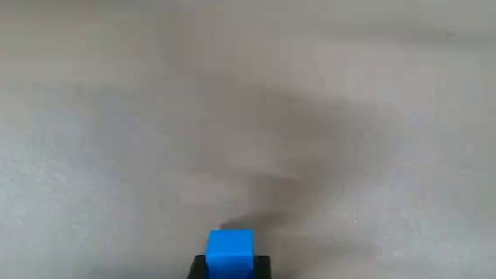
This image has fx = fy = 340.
Input: Determine the displacement, expressed in the gripper frame, that brings the fingertips to the blue magnetic cube at (229, 252). I need it in millimetres.
Output: 1mm to the left, 16mm up, 19mm back.
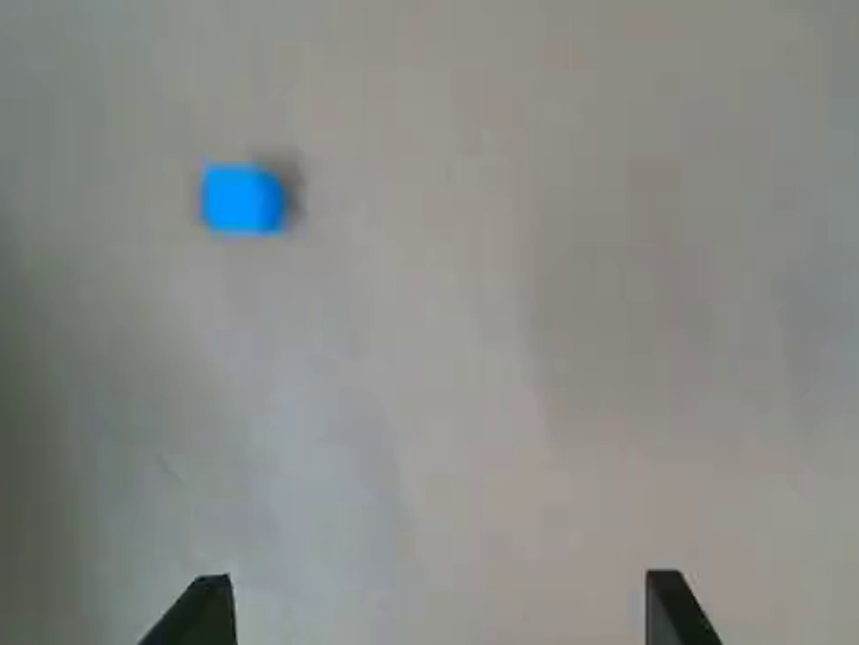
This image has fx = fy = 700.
Input: Determine the displacement, expressed in the gripper frame, that brings the fingertips to the small blue cube at (244, 199). I need it in millimetres.
Output: 74mm to the left, 90mm up, 94mm forward.
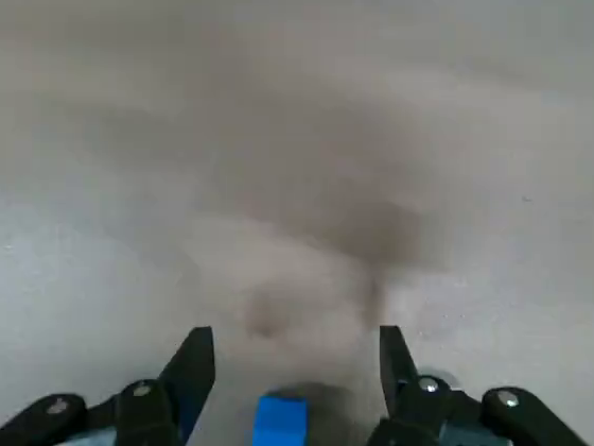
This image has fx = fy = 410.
Input: Determine the displacement, expressed in the gripper frame, that brings the fingertips to the small blue cube at (281, 419). I need it in millimetres.
Output: 7mm to the left, 31mm down, 3mm back.
